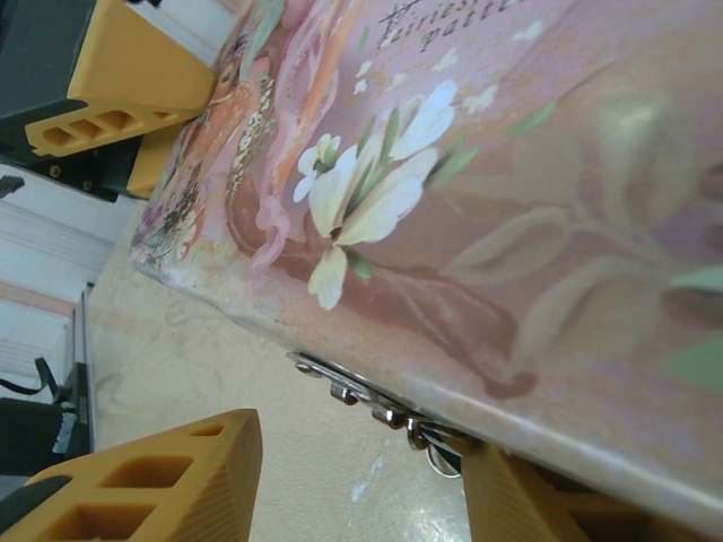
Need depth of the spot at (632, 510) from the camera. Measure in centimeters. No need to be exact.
Somewhere near 6 cm.
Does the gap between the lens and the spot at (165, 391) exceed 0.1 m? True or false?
true
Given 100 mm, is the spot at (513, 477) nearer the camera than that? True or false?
true
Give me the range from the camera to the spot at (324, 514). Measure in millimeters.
Close to 158 mm.
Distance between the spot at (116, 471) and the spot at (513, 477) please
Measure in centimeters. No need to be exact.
6 cm
